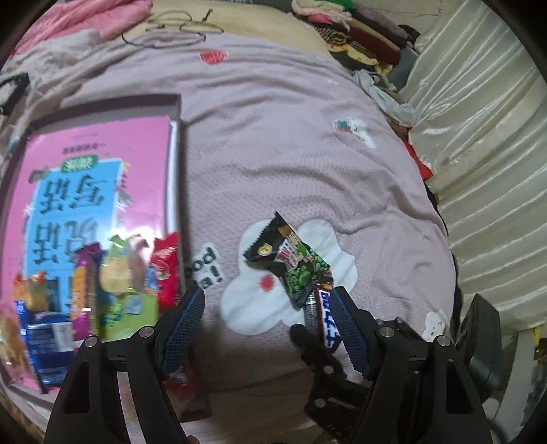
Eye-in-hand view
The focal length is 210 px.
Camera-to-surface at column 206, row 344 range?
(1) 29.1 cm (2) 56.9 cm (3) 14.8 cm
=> 3
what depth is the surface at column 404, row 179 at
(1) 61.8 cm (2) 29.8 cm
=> 2
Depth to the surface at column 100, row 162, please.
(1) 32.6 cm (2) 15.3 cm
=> 2
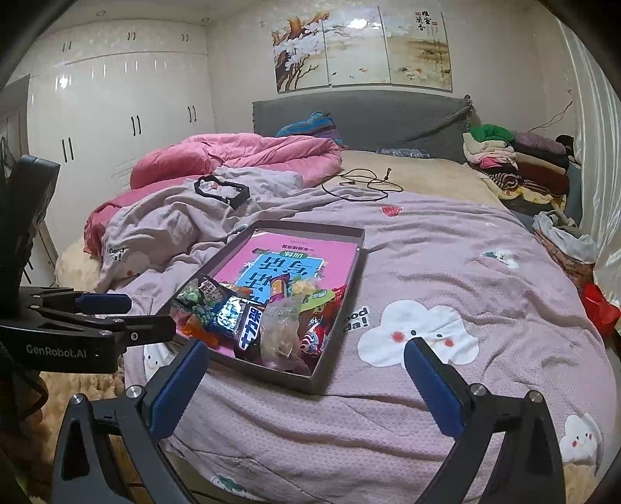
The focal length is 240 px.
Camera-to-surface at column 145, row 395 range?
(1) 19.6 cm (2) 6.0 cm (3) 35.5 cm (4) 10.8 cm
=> 2
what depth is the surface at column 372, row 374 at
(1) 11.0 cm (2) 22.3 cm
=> 2
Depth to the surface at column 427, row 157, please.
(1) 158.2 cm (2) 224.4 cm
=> 1
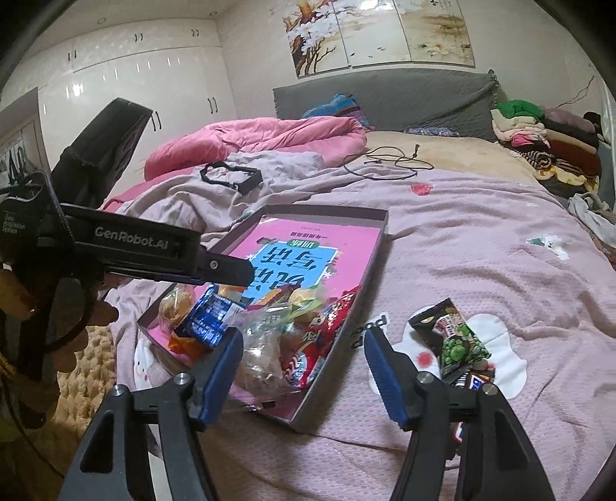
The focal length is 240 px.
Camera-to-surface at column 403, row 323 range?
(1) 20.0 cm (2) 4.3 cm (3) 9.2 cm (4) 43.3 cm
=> 1
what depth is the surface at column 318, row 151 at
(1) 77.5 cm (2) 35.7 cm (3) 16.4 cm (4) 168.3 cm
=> 1
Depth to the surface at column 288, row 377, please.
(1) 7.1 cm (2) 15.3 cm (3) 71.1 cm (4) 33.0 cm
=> 2
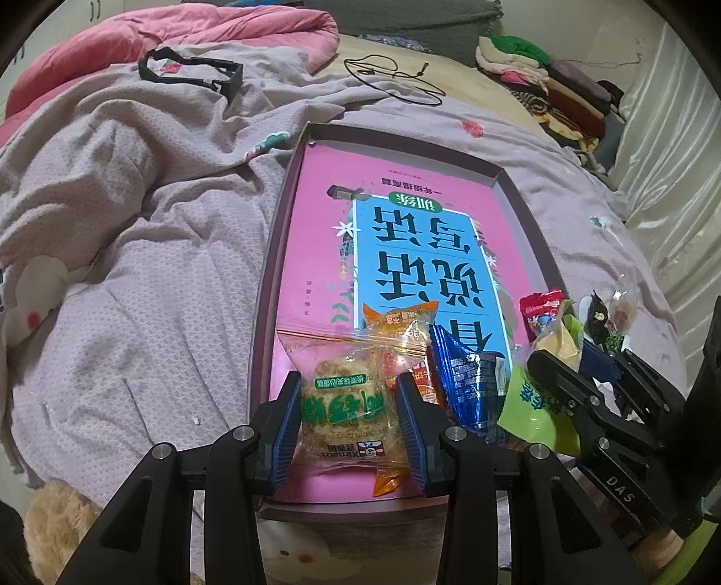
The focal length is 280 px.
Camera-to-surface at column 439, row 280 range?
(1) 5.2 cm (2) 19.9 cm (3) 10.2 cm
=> 2
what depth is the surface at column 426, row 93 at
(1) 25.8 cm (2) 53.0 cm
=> 2
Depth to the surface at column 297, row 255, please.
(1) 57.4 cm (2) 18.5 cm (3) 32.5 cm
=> 2
